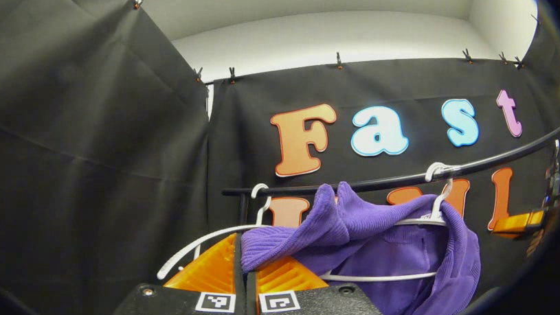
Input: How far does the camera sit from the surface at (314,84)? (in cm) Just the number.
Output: 90
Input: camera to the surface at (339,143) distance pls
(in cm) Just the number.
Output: 78
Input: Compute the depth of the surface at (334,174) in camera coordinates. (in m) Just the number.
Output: 0.74
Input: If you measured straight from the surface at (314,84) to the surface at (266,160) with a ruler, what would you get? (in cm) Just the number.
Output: 43
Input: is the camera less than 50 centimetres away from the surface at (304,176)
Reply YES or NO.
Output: NO.
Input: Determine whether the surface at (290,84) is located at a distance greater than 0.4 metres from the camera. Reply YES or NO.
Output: YES.
